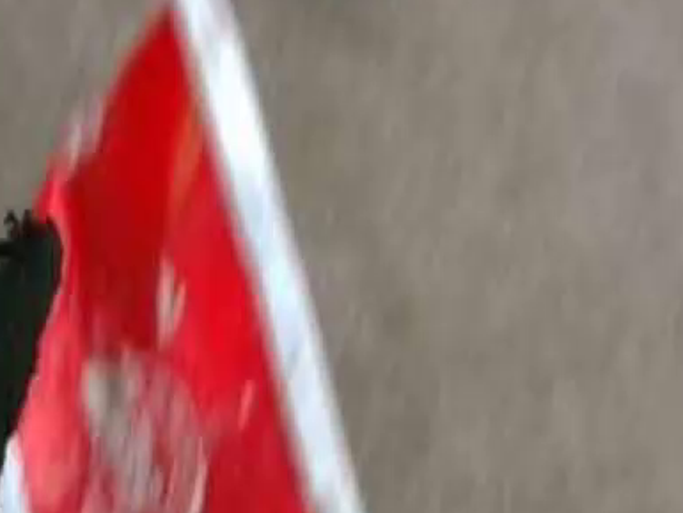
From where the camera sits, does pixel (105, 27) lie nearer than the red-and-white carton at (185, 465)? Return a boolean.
False
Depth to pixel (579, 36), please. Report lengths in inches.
17.6
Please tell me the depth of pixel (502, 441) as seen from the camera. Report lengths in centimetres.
32.7
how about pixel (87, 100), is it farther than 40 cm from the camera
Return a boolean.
False
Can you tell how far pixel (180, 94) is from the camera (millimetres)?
212
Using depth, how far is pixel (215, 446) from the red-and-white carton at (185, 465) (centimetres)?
0.8
